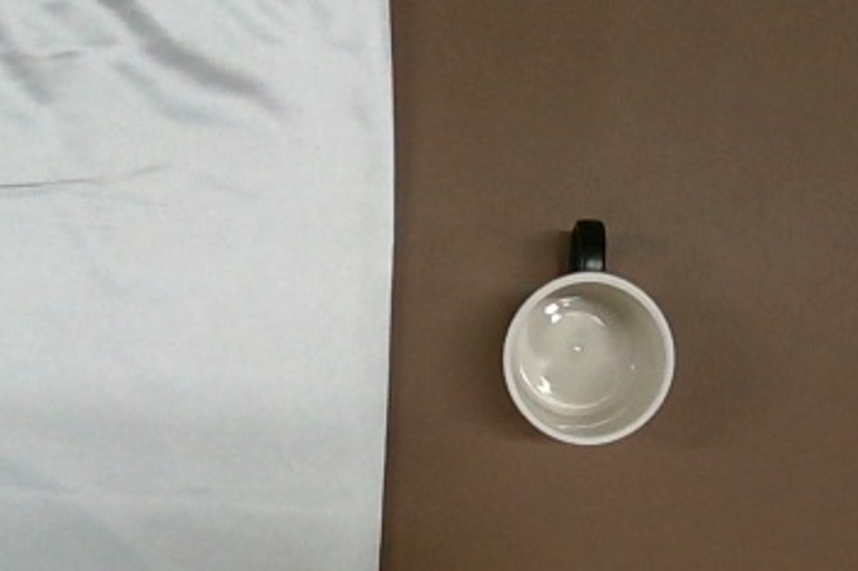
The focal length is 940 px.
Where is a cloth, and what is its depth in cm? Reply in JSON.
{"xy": [42, 441], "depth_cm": 61.3}
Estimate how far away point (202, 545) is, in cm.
62.0
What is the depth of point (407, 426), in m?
0.611
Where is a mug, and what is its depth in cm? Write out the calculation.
Pixel: (589, 360)
Edge pixels: (540, 431), (638, 286)
Size in pixels = sqrt((638 - 540)^2 + (431 - 286)^2) = 175 px
True size: about 10.5 cm
Distance from the camera = focal length * true size / size in pixels = 940 * 10.5 / 175 = 56.4 cm
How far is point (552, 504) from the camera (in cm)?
61.6
